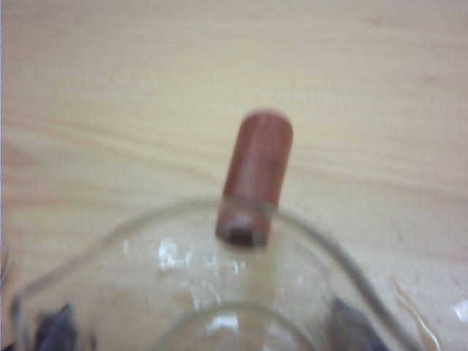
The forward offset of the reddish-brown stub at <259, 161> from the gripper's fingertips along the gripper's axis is 2.1 cm.
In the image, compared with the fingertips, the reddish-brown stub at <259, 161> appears higher.
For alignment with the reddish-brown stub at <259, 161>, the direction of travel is right.
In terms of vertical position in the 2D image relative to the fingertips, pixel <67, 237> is further up.
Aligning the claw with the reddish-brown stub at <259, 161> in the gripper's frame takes 1.4 cm to the right and 3.6 cm up.
